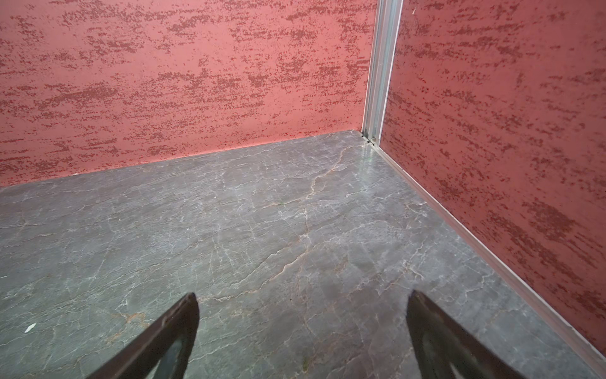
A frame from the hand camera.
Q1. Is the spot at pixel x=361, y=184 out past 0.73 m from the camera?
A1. Nope

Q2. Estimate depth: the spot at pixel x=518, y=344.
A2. 16.8 cm

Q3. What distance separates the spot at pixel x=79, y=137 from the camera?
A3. 39.3 cm

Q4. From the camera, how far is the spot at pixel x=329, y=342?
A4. 17.7 cm

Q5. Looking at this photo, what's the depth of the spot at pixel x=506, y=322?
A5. 18.0 cm

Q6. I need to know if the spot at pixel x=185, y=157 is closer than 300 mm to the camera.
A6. Nope

